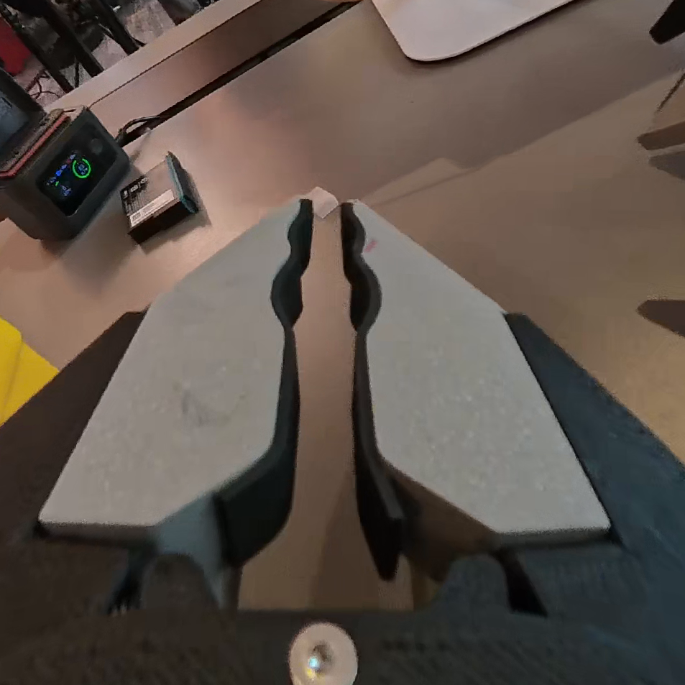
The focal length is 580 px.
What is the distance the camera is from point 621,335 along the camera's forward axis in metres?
0.18

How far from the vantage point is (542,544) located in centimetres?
6.8

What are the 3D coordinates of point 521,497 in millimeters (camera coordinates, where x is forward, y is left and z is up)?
(71, -21, -17)

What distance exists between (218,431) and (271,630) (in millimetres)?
27

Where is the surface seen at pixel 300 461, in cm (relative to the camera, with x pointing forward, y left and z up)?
(20.2, 1.5, -3.8)

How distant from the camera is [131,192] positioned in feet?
1.10

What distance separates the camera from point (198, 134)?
36.4 cm

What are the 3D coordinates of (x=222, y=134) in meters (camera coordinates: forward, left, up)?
(0.353, 0.078, 0.135)

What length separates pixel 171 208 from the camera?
30.5 centimetres

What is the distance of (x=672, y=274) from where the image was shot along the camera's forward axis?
0.18m

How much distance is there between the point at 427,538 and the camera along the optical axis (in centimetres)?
7.4

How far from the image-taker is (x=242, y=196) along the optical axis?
30.4 centimetres

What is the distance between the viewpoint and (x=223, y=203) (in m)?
0.31
